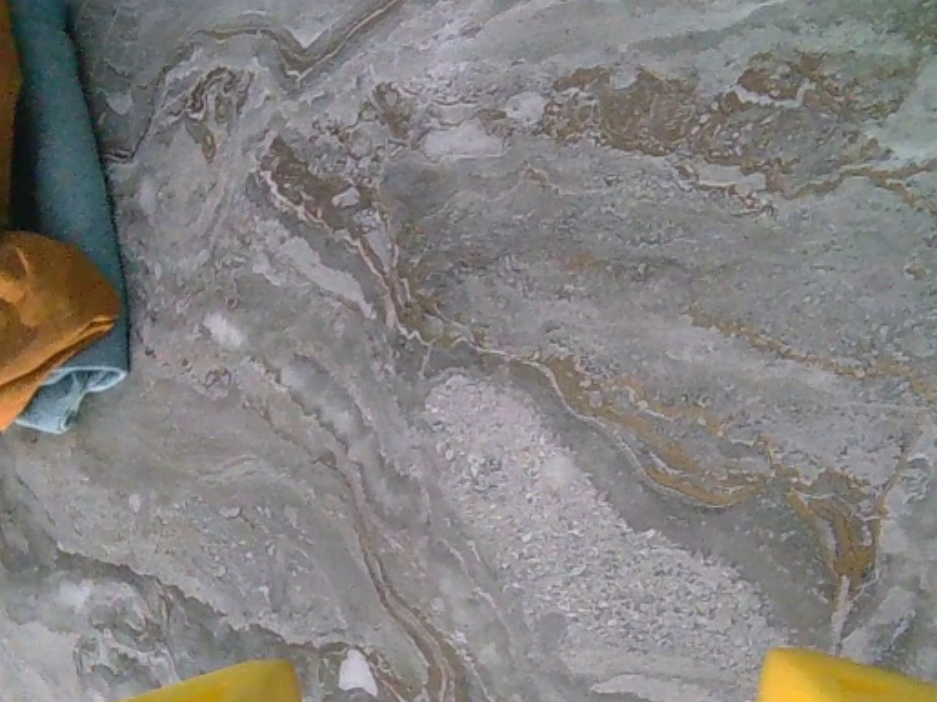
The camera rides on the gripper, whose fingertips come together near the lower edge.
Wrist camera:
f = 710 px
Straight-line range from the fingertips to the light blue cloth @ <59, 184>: 43.4 cm.
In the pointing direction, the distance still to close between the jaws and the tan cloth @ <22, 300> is 28.3 cm.
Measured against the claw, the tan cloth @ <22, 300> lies left.
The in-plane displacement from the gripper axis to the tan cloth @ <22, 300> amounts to 25.5 cm left and 2.6 cm down.
